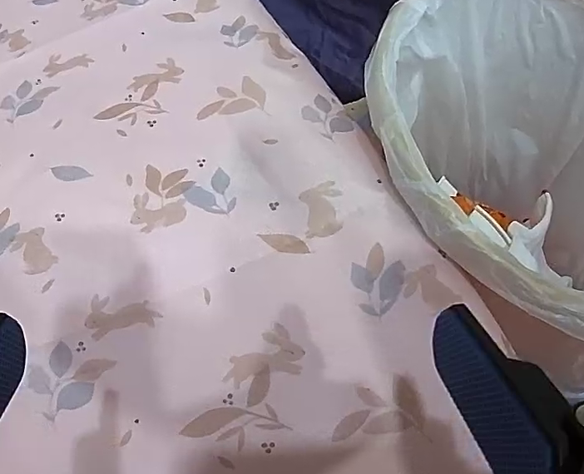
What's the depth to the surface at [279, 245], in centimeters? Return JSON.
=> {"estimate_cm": 20.5}
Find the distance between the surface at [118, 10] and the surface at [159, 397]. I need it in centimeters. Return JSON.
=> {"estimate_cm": 22.8}
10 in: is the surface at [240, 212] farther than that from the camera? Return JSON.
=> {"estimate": false}
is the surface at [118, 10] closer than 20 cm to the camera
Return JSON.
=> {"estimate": false}
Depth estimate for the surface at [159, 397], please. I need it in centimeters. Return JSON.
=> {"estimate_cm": 17.4}
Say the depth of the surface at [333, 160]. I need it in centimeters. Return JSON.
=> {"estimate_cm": 22.2}
